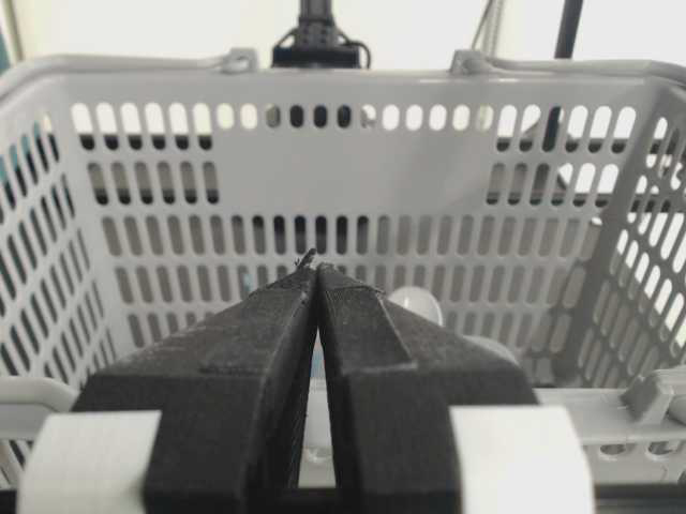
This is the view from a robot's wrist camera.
distance camera to the spot at pixel [611, 244]: 52.1 centimeters.
the spot at pixel [21, 232] distance from the spot at pixel [611, 244]: 42.3 centimeters.
foreground pick, the spot at pixel [491, 23] vs the spot at pixel [492, 164]: The spot at pixel [492, 164].
the spot at pixel [540, 118] distance from lens: 47.4 centimeters.
